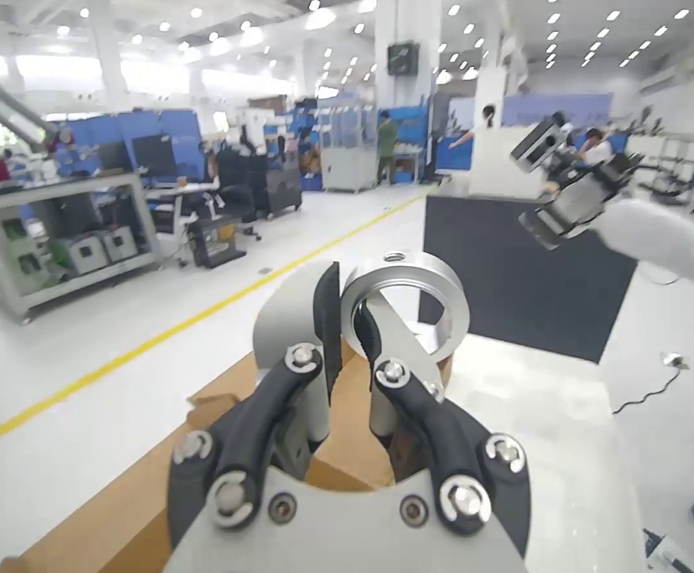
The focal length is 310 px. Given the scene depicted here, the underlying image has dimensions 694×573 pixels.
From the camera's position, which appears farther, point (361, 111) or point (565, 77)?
point (565, 77)

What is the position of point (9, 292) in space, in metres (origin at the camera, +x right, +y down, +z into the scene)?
(-2.403, 0.036, 2.055)

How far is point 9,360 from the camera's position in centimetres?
178.5

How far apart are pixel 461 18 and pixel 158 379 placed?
7726 millimetres

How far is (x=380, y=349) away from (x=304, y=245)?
3403 millimetres

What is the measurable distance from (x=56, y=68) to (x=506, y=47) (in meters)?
7.85

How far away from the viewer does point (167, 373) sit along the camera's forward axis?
66.02 inches

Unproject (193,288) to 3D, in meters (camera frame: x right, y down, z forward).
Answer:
(-1.304, 0.013, 2.624)

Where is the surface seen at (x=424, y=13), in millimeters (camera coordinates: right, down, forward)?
(1265, -4438, 4908)

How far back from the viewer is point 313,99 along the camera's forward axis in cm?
605.0

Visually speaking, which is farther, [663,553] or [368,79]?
[368,79]

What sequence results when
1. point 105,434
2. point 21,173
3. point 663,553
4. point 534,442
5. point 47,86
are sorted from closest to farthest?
point 534,442, point 663,553, point 105,434, point 21,173, point 47,86

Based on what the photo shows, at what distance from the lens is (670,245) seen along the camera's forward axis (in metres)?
0.44

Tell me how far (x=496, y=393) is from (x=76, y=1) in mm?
7351

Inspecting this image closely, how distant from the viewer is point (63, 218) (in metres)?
2.52

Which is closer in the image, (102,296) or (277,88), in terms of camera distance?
(102,296)

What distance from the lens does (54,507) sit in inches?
40.41

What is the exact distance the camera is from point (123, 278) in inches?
111.56

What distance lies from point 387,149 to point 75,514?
620.9 centimetres

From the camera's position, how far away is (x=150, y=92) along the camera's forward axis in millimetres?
5698

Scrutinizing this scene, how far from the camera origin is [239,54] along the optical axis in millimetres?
6429

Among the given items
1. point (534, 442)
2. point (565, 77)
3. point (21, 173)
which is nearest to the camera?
point (534, 442)

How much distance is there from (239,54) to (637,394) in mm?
8252
